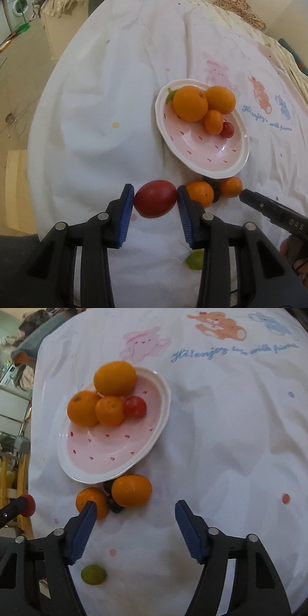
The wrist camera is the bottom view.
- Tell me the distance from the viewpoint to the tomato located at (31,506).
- about 0.136 m
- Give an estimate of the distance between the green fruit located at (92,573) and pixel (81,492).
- about 0.110 m
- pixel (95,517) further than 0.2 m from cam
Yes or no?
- no
